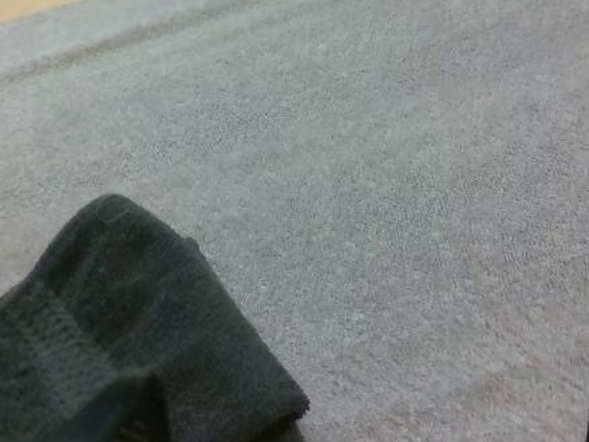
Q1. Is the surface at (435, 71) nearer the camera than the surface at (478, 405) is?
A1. No

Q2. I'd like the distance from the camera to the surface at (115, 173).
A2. 0.376 m.

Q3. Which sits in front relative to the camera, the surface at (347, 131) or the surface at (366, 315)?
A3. The surface at (366, 315).

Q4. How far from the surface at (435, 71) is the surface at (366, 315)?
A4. I get 0.139 m.

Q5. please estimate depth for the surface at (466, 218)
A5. Maybe 0.323 m.

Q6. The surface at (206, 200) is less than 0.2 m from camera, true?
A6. No

